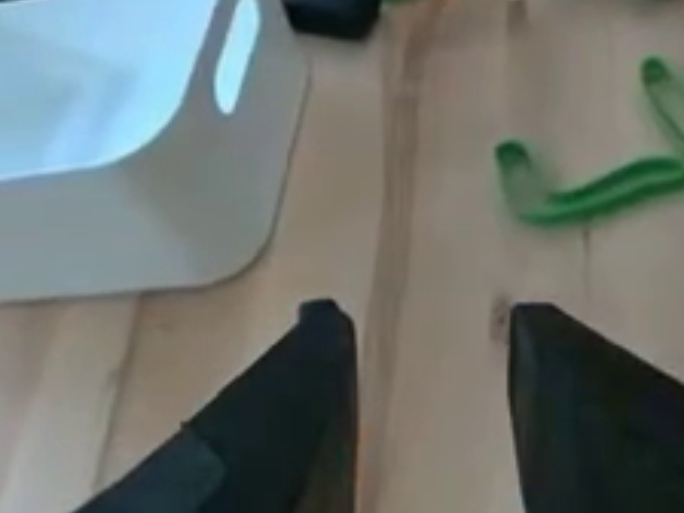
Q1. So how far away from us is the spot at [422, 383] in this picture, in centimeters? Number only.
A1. 31.9

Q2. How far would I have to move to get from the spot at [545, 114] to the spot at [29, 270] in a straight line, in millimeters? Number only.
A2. 204

